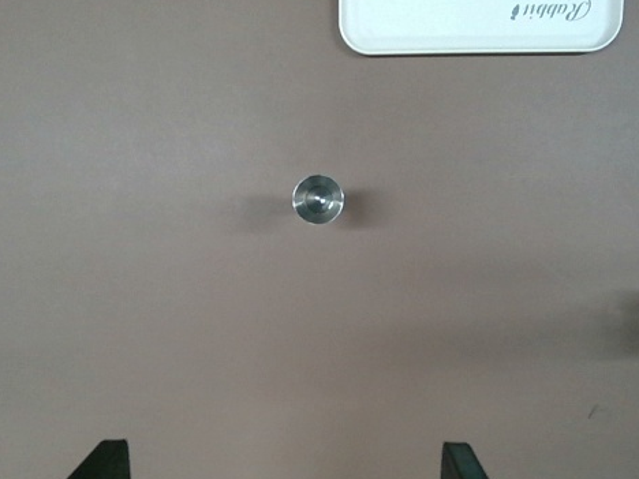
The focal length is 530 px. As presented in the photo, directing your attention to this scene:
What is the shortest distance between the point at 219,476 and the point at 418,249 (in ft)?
1.233

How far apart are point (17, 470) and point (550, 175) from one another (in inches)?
29.35

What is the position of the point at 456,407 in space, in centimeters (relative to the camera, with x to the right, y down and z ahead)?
(16.8, 20.5, 63.4)

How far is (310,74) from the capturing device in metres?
0.607

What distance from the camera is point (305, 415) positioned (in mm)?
637

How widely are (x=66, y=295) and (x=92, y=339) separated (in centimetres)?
6.1

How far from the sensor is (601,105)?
0.605 meters

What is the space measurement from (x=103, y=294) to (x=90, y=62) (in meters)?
0.267

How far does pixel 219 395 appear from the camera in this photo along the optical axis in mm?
636

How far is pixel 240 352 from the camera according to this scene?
63.2 cm

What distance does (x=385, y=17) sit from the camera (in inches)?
23.52

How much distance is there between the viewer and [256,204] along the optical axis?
2.030 feet

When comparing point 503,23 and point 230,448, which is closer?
point 503,23

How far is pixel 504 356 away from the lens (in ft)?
2.062

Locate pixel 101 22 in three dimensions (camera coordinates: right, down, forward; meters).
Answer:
(-0.244, -0.242, 0.605)

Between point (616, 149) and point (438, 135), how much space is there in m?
0.204

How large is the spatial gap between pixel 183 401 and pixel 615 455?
53.9cm

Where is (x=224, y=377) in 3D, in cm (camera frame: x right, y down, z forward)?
(-11.6, 16.8, 63.5)

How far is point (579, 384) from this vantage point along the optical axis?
0.630 m
